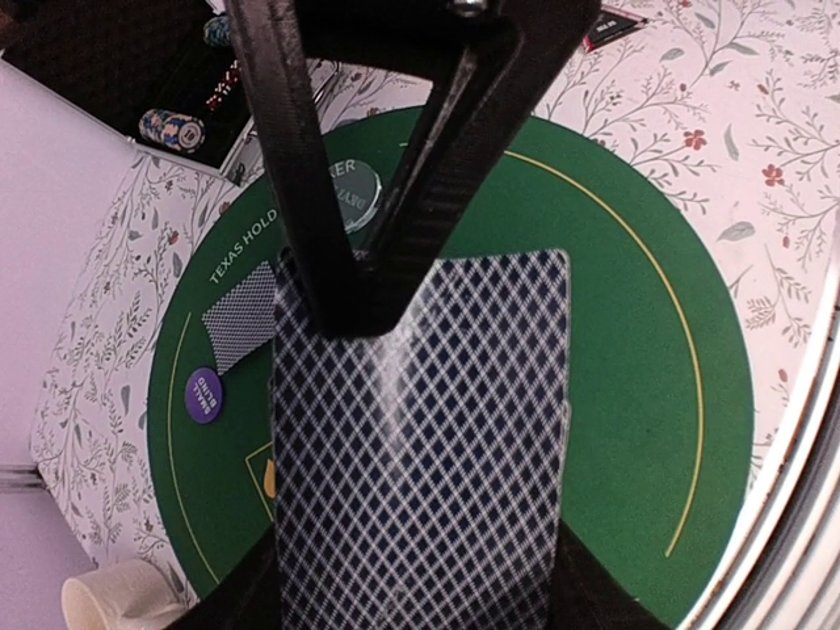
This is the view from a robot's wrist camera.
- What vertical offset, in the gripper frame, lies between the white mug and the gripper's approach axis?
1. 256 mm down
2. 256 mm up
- 1.
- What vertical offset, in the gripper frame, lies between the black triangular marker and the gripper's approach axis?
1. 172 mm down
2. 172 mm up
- 2.
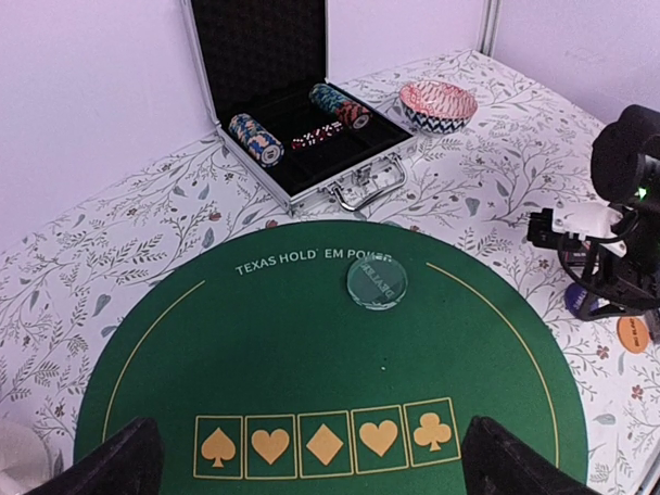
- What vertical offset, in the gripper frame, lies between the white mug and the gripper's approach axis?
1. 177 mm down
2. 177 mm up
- 1.
